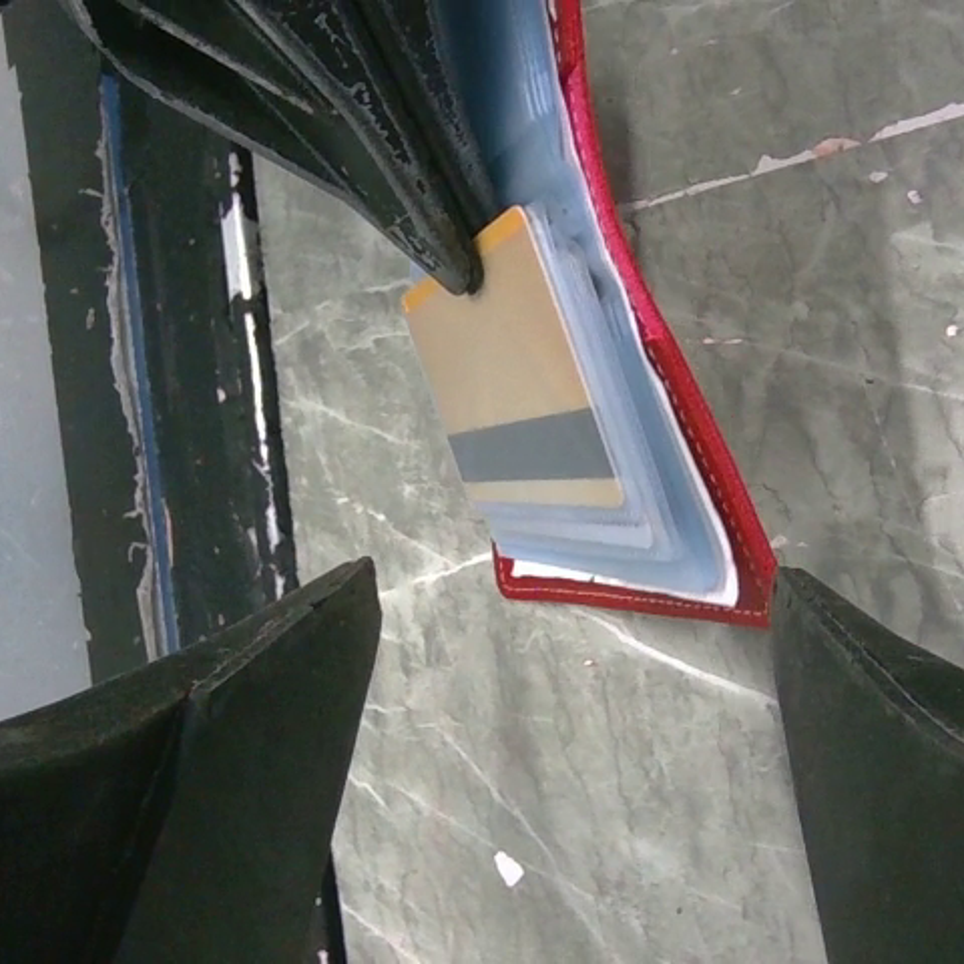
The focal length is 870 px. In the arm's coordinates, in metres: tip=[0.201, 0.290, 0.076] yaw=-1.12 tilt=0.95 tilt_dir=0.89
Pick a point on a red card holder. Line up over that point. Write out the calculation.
Red card holder: at (748, 543)
Going straight down, the gripper lands at: (613, 575)
Offset right in the picture ≈ 0.023 m
Offset up in the picture ≈ 0.007 m
Picture right, in the arm's axes = (cos(yaw), sin(yaw)) = (cos(-1.12), sin(-1.12)) = (0.436, -0.900)
Picture up, in the arm's axes = (-sin(yaw), cos(yaw)) = (0.900, 0.436)
Move = offset right × picture right + offset up × picture up = 0.023 × (0.436, -0.900) + 0.007 × (0.900, 0.436) = (0.016, -0.018) m
Target = tip + move = (0.201, 0.290) + (0.016, -0.018) = (0.217, 0.272) m
Length of the move = √(0.016² + (-0.018)²) = 0.024 m
Lined up to begin with (within 0.02 m)? 0.024 ≥ 0.02, so no
